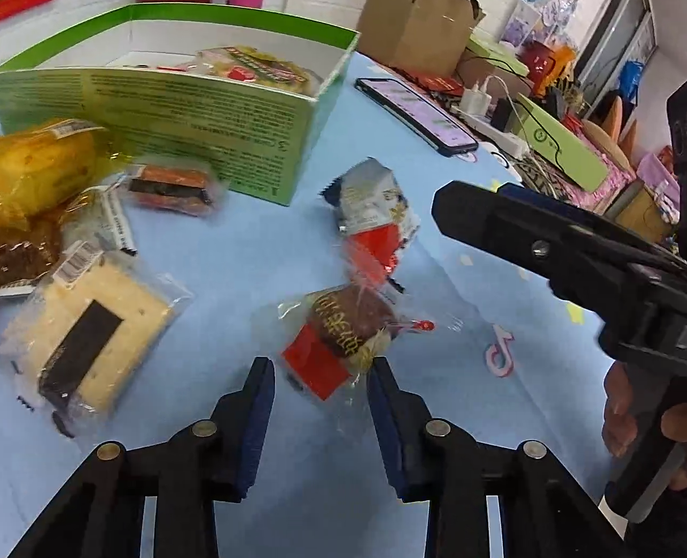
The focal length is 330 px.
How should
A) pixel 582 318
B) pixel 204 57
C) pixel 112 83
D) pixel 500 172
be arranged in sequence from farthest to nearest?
pixel 500 172, pixel 582 318, pixel 204 57, pixel 112 83

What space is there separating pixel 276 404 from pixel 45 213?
0.144 m

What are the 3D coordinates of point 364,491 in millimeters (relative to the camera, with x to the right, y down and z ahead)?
(10, 88, 116)

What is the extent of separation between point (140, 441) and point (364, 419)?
9.4 cm

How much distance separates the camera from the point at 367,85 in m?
0.320

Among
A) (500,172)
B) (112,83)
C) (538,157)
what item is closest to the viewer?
(112,83)

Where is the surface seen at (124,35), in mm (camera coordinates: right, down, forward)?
(-253, -293, 242)

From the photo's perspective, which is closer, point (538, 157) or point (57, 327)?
point (57, 327)

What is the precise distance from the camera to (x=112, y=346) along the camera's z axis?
0.101 meters

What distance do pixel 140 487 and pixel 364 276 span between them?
0.407 ft

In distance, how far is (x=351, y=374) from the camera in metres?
0.131

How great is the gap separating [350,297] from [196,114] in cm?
12.3

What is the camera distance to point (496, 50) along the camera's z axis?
2.428ft

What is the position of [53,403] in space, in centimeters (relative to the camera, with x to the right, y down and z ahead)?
(-10.7, 4.7, 7.9)

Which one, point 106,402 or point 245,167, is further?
point 245,167

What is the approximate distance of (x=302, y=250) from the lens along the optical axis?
174mm

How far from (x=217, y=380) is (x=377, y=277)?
85mm

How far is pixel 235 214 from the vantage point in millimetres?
175

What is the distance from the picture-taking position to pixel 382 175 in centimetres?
14.7

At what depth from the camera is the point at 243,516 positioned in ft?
0.316

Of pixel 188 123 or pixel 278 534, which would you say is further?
pixel 188 123

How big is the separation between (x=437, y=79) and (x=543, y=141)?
30.6cm

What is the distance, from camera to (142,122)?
0.486 ft
